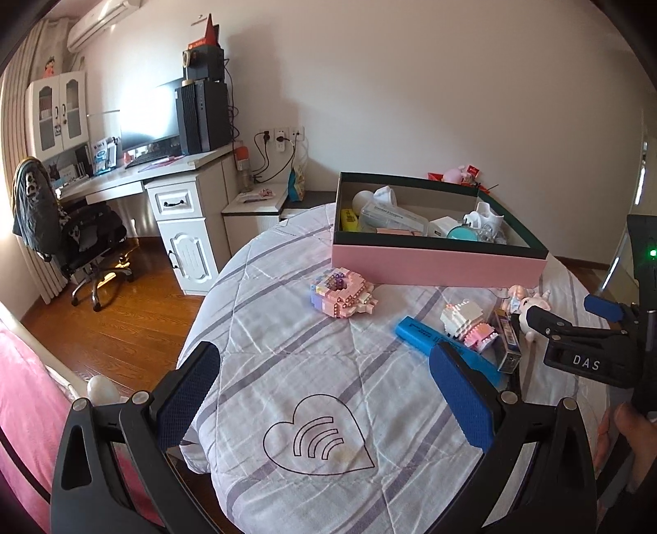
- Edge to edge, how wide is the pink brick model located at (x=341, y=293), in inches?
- That'd be about 2.2 inches.
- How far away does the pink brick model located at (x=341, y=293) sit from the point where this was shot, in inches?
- I'd estimate 8.8 inches.
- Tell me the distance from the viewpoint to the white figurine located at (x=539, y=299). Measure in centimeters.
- 17.4 centimeters from the camera.
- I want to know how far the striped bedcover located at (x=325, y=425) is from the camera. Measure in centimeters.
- I'd estimate 14.6 centimeters.
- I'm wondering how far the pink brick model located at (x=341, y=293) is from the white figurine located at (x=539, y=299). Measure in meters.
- Somewhere around 0.197 meters.
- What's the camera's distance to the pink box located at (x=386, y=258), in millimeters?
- Its depth is about 255 millimeters.
